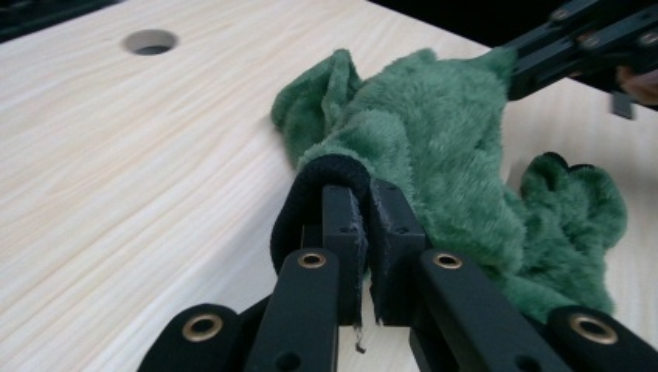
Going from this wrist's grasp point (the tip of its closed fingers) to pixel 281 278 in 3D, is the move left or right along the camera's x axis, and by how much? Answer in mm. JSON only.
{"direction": "left", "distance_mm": 19}

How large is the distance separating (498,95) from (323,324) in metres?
0.163

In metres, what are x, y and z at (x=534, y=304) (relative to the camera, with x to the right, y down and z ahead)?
(0.105, 0.061, 0.171)

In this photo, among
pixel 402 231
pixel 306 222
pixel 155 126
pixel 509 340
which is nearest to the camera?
pixel 509 340

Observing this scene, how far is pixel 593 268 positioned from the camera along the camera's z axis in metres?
0.198

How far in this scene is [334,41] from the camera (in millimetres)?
372

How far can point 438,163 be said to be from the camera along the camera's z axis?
14.8 cm

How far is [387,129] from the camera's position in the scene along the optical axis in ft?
0.419

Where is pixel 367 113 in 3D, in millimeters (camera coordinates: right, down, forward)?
(15, -29, 137)

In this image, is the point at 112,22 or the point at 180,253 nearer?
the point at 180,253

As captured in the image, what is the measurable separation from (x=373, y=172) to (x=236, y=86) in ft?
0.726

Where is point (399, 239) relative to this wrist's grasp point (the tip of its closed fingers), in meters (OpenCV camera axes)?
(0.007, 0.005, -0.036)

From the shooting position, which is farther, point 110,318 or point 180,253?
point 180,253

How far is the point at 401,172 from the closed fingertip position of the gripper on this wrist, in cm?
2.8

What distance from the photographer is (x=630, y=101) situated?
367 mm

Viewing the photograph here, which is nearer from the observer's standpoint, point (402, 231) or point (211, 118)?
point (402, 231)

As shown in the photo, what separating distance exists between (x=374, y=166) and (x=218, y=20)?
1.086ft

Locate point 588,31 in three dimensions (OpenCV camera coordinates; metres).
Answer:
(0.148, -0.088, 0.191)

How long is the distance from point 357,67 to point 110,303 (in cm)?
28.7

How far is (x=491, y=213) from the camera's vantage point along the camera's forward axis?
0.150 metres

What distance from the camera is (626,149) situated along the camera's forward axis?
314mm

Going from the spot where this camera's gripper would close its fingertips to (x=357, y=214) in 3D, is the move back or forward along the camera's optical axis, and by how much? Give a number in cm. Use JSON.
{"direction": "back", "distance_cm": 2.2}

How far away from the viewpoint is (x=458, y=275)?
67mm

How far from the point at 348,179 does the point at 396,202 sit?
0.058ft

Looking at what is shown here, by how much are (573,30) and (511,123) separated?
131mm

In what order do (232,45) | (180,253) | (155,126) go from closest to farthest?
(180,253)
(155,126)
(232,45)

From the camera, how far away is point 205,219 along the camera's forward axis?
0.698 ft
